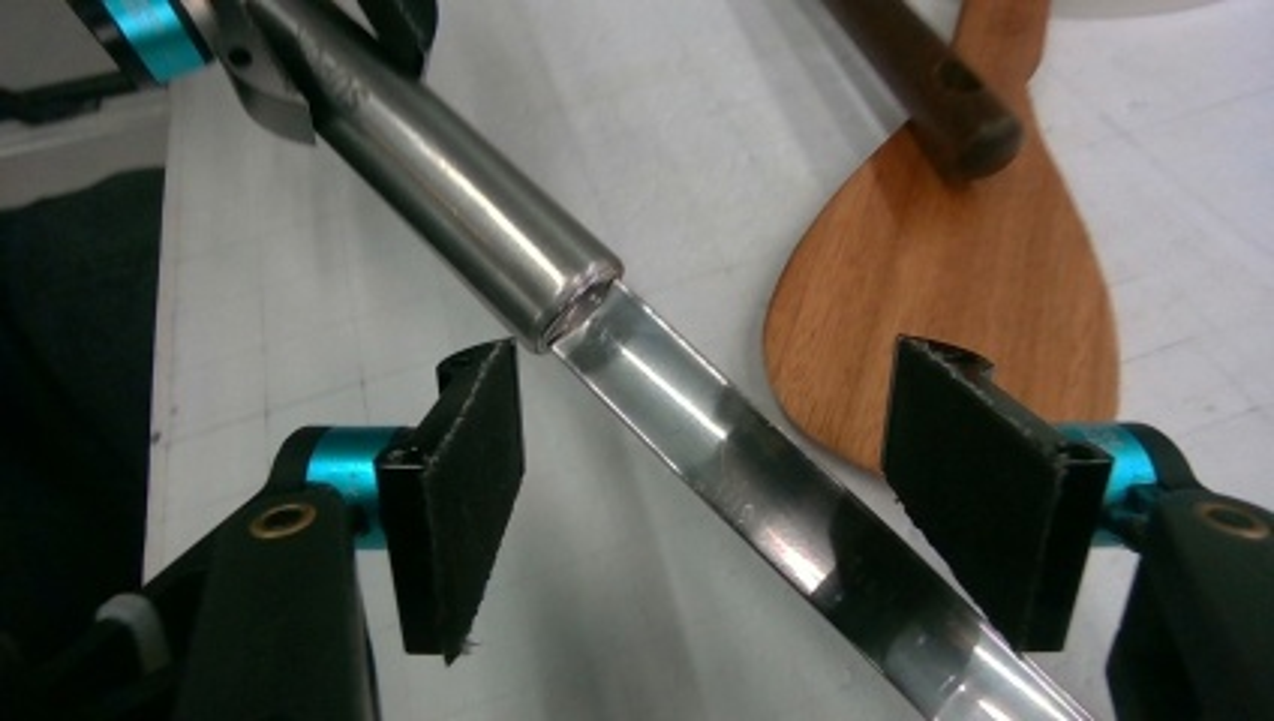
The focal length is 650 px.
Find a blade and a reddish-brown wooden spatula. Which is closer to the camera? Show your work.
Blade: pixel (821, 536), depth ≈ 8.5 cm
Reddish-brown wooden spatula: pixel (935, 259), depth ≈ 15.6 cm
Comparison: 8.5 < 15.6
Closer: blade
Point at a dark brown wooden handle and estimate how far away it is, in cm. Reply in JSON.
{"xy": [966, 124], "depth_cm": 15.2}
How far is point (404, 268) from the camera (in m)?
0.177
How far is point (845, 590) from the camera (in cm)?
8.1
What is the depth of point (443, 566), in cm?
6.6
